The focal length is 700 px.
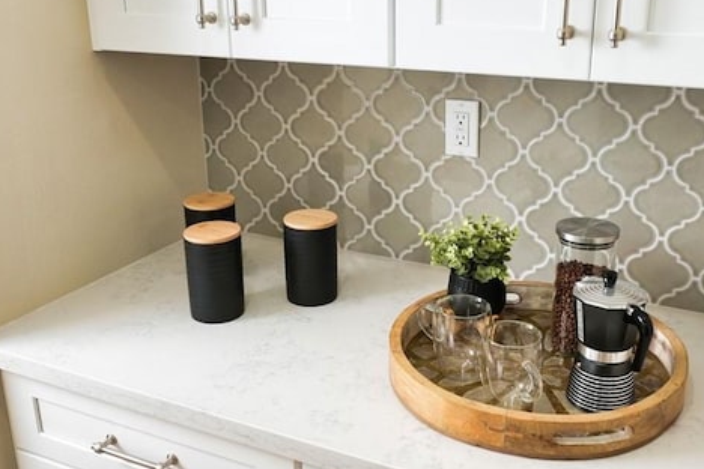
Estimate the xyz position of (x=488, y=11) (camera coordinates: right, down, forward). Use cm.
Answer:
(22, -36, 110)

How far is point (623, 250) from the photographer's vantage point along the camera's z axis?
1.45 meters

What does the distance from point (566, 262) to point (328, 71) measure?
726 mm

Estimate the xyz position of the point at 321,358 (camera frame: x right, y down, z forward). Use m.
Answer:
(-0.06, 0.23, 1.31)

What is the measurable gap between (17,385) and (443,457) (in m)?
0.88

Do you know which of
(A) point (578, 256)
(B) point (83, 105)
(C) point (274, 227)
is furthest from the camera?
(C) point (274, 227)

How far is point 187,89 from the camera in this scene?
70.9 inches

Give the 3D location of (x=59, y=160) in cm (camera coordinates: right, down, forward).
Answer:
(-61, -16, 150)

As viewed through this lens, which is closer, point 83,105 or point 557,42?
point 557,42

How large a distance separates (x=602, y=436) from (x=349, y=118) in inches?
36.9

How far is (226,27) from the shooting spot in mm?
1340

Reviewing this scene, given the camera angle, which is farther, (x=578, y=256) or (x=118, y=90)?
(x=118, y=90)

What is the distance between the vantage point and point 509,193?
1535 millimetres

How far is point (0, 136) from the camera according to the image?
1369 mm

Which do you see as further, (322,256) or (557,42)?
(322,256)

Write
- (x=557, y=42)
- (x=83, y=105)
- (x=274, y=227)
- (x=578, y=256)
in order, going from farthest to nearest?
(x=274, y=227), (x=83, y=105), (x=578, y=256), (x=557, y=42)

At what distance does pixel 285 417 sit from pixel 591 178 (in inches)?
30.9

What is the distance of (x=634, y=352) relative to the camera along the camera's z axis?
110 centimetres

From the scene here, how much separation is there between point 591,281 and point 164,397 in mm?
748

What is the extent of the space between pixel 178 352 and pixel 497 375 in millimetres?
601

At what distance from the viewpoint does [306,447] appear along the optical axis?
3.59ft

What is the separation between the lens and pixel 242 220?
6.27ft

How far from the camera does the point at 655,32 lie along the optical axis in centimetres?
100
